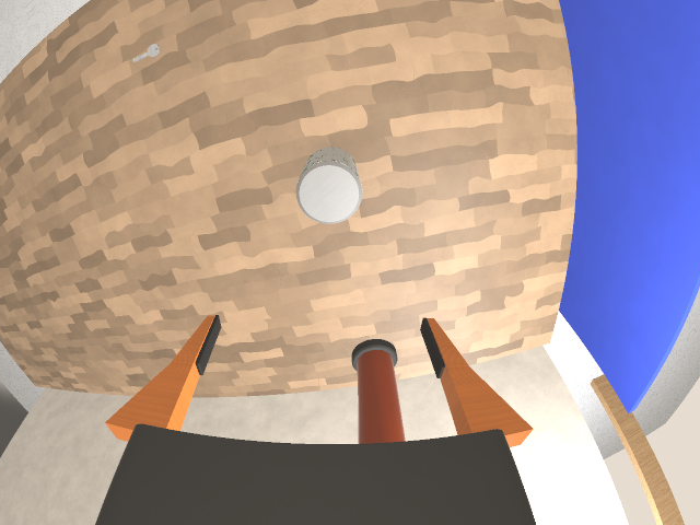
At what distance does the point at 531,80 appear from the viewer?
0.373 metres

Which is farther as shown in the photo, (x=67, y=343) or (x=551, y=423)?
(x=67, y=343)

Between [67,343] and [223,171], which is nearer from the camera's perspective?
[223,171]

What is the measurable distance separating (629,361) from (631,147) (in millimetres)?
391

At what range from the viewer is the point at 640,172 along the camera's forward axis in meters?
0.361

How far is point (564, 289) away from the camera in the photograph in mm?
686

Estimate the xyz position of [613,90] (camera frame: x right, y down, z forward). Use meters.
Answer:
(0.459, -0.286, 0.360)

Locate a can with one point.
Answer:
[329,186]

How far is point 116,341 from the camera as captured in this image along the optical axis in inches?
23.73

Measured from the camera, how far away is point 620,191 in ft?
1.394

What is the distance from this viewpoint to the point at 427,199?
465mm

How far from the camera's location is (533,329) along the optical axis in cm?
60.9

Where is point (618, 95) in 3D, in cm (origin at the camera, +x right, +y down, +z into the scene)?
(46.1, -27.3, 35.2)

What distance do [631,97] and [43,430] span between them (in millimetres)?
1761

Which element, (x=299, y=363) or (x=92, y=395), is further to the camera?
(x=92, y=395)

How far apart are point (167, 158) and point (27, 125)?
1.163 ft

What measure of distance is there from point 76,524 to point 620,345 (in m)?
1.291

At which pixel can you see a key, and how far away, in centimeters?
[150,53], 32.7 centimeters

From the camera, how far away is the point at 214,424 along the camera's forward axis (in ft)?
2.203
